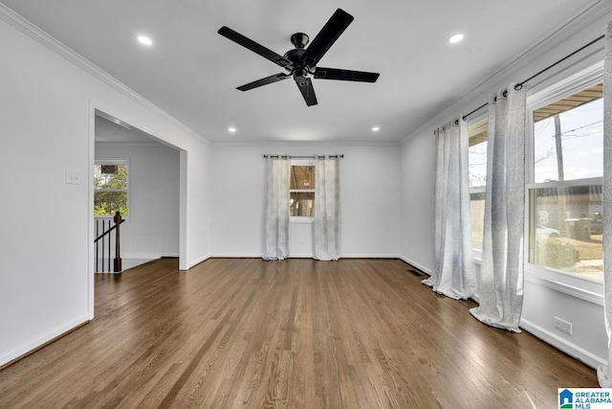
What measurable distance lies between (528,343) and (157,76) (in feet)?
14.5

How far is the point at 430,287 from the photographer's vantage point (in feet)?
11.5

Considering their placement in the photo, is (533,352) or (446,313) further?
(446,313)

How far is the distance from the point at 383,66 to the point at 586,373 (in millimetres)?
2925

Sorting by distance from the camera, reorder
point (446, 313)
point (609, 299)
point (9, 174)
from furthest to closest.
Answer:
point (446, 313) → point (9, 174) → point (609, 299)

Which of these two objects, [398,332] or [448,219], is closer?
[398,332]

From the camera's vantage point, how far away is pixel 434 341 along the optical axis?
2094 mm

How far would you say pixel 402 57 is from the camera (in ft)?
7.54

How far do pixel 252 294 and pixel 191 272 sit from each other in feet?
5.62

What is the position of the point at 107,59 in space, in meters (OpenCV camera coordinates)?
(-1.93, -1.41, 2.34)

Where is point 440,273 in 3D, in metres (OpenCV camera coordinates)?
(1.92, 0.99, 3.44)

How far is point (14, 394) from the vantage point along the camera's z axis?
149 centimetres

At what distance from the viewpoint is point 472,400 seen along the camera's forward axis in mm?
1452

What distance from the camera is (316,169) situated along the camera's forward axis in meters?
5.35

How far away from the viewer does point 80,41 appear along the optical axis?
6.86 ft

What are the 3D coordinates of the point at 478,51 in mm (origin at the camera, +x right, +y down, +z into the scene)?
(1576, -1397, 2193)

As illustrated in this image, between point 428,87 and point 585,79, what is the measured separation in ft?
4.30

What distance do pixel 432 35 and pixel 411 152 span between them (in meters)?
3.02

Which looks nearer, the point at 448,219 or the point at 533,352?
the point at 533,352

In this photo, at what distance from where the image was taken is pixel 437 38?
2.03m

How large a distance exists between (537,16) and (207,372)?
353 centimetres

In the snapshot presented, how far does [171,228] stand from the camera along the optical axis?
5.51 meters

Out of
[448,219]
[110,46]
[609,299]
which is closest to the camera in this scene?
[609,299]
